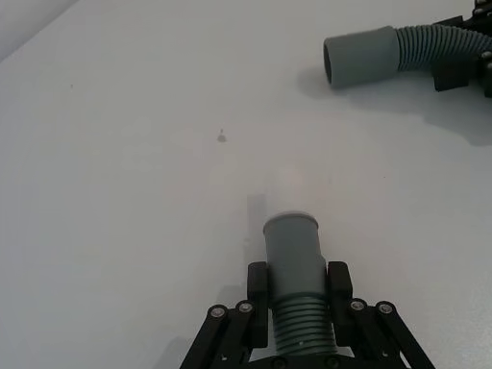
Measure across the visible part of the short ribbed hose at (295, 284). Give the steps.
True size ≈ 2.1 cm
Opposite edges: (270, 288), (326, 281)
Apparent size = √((326 - 270)² + (288 - 281)²) = 56 px
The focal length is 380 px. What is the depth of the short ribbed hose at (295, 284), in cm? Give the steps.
Distance = focal length · true size / apparent size = 380 · 2.1 / 56 = 14.2 cm
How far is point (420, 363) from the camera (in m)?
0.111
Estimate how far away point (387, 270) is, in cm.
18.4
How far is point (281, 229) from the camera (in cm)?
15.3
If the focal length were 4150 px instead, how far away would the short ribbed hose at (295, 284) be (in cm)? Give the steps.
Distance = focal length · true size / apparent size = 4150 · 2.1 / 56 = 155.6 cm
